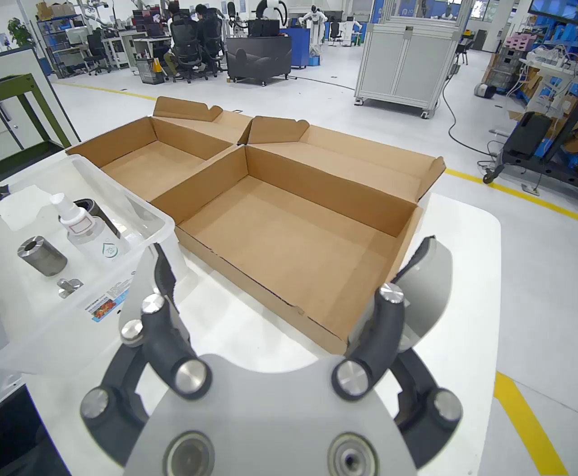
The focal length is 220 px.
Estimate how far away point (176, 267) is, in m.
0.276
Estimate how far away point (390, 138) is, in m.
2.051
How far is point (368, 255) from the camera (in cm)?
31.7
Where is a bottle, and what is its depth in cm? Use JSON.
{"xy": [89, 233], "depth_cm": 23.5}
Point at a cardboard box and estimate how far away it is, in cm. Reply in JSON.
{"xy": [305, 215], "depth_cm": 37.7}
